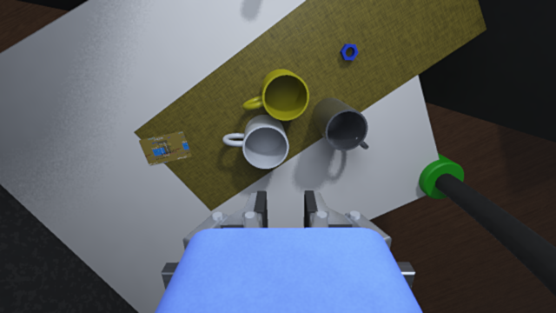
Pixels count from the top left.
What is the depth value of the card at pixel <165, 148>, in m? 0.500 m
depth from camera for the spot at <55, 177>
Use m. 0.506 m
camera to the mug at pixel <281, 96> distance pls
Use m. 0.477 m
